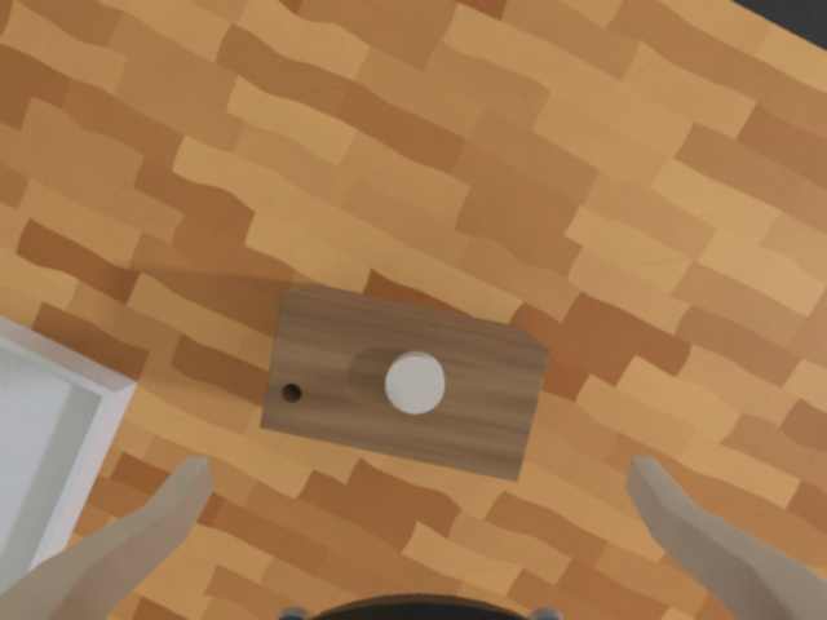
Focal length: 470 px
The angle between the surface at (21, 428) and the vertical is 90 degrees.
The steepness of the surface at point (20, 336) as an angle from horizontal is 90 degrees.
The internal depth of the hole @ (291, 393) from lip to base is 0.011m.
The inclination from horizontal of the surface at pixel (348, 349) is 0 degrees.
